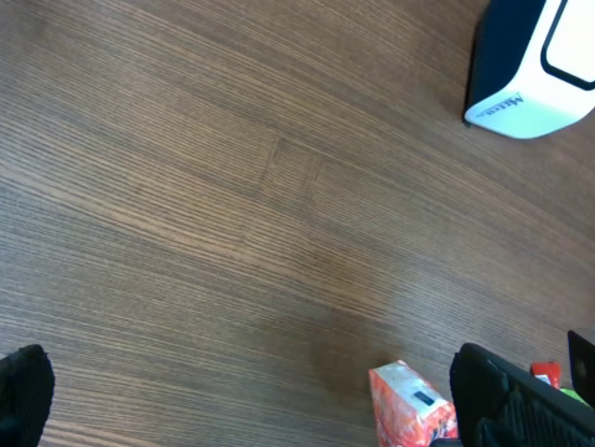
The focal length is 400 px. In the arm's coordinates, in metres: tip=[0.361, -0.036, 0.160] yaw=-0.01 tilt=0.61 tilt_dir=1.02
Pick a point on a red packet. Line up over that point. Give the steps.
Red packet: at (417, 415)
Going straight down, the gripper lands at: (161, 291)
Gap right in the image ≈ 0.140 m
Gap up in the image ≈ -0.069 m
Image right, in the arm's axes = (cos(yaw), sin(yaw)) = (cos(-0.01), sin(-0.01)) = (1.000, -0.010)
Image up, in the arm's axes = (-sin(yaw), cos(yaw)) = (0.010, 1.000)
Move = gap right * image right + gap up * image up = 0.140 * (1.000, -0.010) + (-0.069) * (0.010, 1.000) = (0.139, -0.070) m
New position = tip + move = (0.361, -0.036) + (0.139, -0.070) = (0.500, -0.106) m
Length of the move = sqrt(0.139^2 + (-0.070)^2) = 0.156 m
Lined up before the move (within 0.02 m)? 0.156 >= 0.02, so no
